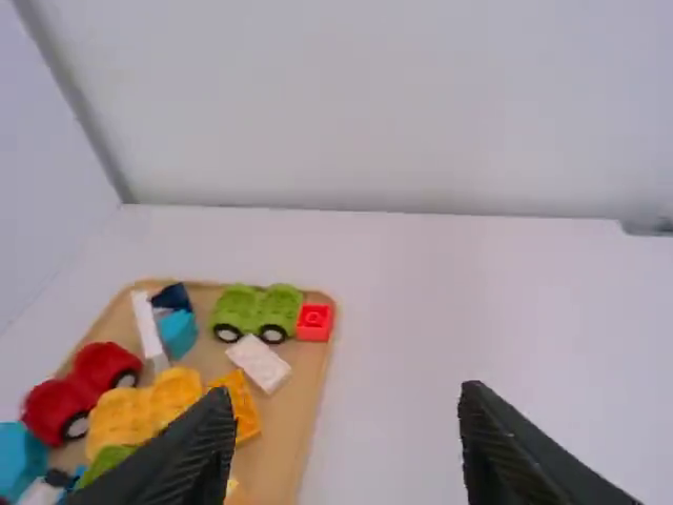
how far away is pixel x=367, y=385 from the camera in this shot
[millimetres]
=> Approx. 380 millimetres
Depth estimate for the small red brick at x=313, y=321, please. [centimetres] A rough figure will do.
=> Approx. 42 centimetres
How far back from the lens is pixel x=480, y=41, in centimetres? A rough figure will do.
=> Approx. 44 centimetres
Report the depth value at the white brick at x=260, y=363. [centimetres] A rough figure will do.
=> Approx. 39 centimetres
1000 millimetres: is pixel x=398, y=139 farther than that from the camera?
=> No
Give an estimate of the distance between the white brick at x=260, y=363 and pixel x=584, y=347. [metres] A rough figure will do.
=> Approx. 0.31 metres
